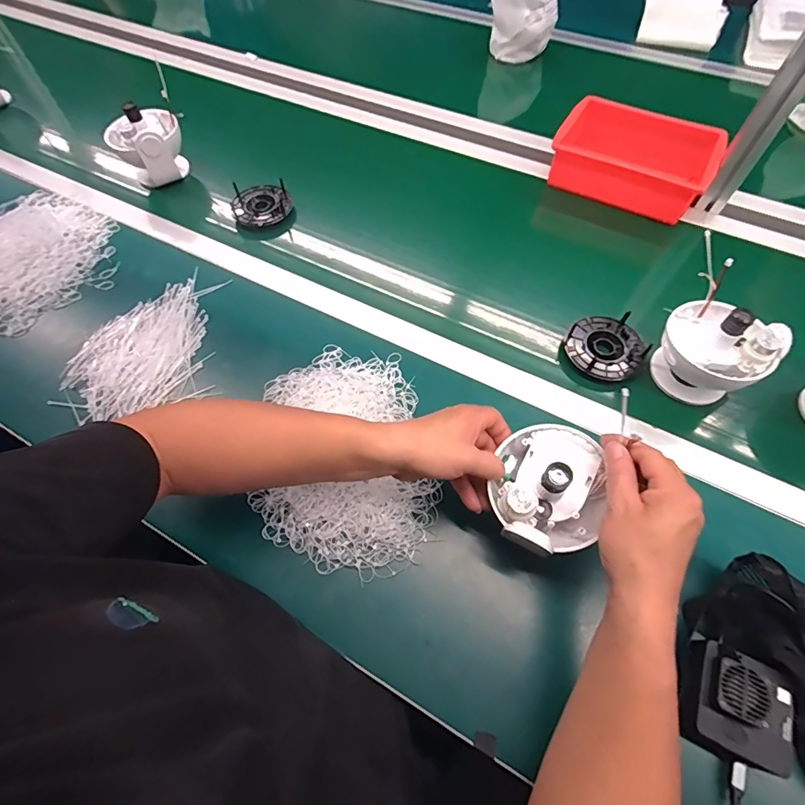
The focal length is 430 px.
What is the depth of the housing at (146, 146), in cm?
75.5
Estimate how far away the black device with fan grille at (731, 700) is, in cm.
37.0
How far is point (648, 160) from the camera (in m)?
0.697
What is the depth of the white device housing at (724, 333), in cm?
52.7
